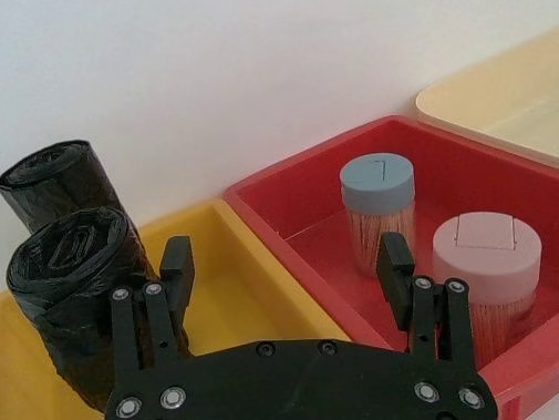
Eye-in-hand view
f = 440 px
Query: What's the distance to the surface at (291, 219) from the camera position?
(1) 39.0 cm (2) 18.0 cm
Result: 1
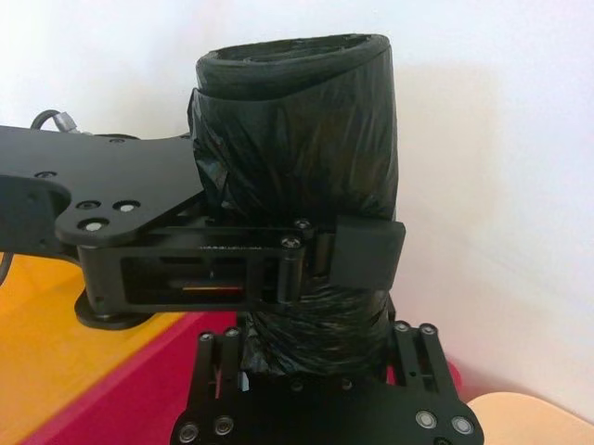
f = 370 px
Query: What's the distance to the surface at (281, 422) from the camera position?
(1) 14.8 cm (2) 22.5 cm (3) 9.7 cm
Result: 3
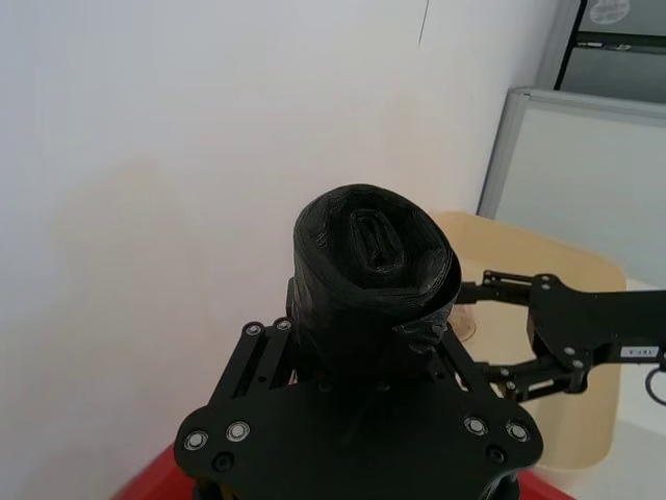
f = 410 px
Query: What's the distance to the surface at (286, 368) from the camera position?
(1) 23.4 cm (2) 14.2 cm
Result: 2
